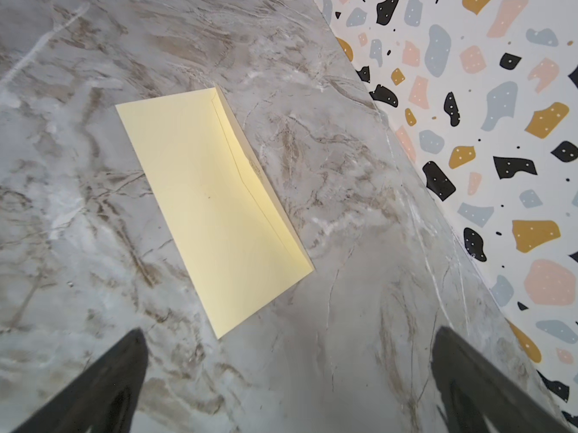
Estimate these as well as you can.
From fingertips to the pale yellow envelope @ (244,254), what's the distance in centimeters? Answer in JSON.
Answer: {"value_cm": 18.3}
